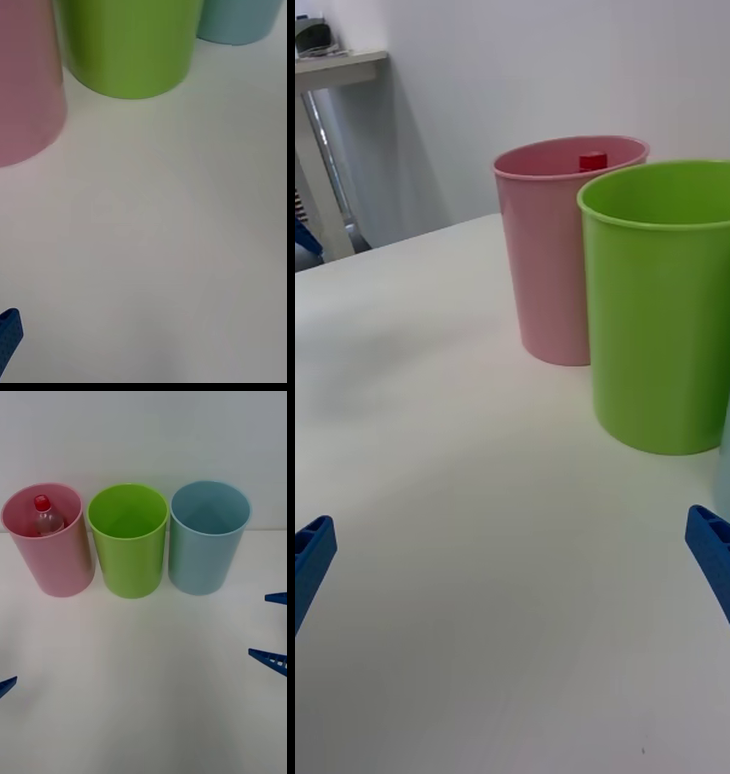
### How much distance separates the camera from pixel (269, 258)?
~13.1in

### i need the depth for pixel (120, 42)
~14.9in

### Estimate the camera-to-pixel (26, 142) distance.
~14.7in

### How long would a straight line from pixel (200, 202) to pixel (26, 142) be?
~6.9in

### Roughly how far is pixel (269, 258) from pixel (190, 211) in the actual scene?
~3.3in

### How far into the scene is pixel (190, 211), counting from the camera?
~14.2in

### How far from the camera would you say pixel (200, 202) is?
~14.4in

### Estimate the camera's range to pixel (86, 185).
~14.9in

